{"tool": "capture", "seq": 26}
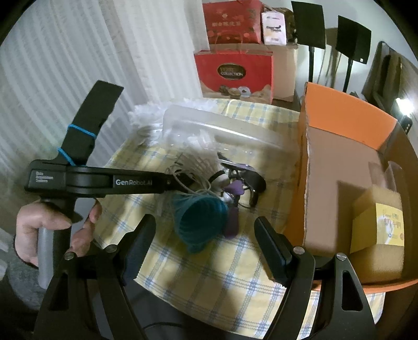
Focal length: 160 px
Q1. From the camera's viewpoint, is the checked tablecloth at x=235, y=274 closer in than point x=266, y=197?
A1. Yes.

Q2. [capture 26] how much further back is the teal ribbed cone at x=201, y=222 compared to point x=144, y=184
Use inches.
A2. ~2.3 inches.

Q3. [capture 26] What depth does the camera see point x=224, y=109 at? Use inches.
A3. ~13.0 inches.

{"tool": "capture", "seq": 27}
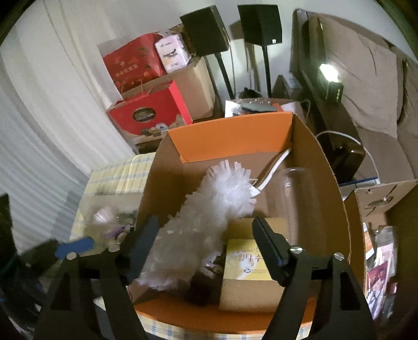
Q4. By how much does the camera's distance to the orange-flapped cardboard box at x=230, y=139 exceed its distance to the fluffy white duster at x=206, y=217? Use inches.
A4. ~4.6 inches.

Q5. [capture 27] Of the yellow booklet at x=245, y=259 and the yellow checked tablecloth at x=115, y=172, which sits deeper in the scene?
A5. The yellow checked tablecloth.

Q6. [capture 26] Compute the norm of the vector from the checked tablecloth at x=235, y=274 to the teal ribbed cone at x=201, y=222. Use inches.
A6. ~2.9 inches.

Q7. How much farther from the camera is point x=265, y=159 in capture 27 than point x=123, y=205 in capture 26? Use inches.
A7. 2.2 inches.

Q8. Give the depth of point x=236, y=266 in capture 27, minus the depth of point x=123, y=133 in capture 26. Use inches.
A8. -13.7 inches.

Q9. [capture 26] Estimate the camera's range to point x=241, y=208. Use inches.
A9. ~7.8 inches.

